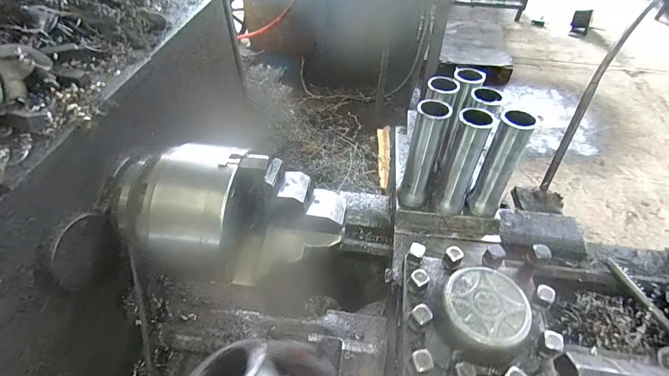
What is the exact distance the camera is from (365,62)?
2316 millimetres

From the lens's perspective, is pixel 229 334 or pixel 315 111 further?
pixel 315 111

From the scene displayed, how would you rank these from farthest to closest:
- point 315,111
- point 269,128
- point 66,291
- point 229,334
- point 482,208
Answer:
point 315,111
point 269,128
point 482,208
point 229,334
point 66,291

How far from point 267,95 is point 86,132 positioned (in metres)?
1.17

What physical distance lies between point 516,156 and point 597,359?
0.928 feet

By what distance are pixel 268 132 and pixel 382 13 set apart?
118.9 cm

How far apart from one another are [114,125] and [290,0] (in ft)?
6.69

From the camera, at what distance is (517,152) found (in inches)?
20.79

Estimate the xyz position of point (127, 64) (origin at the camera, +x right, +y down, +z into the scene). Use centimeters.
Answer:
(-31.3, -18.7, 52.8)

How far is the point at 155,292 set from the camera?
1.978 ft

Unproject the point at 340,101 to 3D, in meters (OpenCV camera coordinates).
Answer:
(0.041, -0.585, 2.353)

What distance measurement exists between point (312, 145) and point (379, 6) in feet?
3.34

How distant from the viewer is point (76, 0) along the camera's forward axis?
2.013 ft

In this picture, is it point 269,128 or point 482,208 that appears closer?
point 482,208

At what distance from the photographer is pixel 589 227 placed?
1.70 meters

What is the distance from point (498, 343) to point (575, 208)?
181.1 cm

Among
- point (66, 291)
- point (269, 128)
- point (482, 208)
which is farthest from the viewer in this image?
point (269, 128)

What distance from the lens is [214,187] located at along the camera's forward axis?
44.3 cm

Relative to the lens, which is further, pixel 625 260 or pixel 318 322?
pixel 625 260

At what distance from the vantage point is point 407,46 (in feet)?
6.80

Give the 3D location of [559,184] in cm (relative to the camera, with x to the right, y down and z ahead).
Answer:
(122.2, -2.0, 189.4)

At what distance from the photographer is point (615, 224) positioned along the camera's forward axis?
66.24 inches

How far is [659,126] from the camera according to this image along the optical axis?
83.54 inches
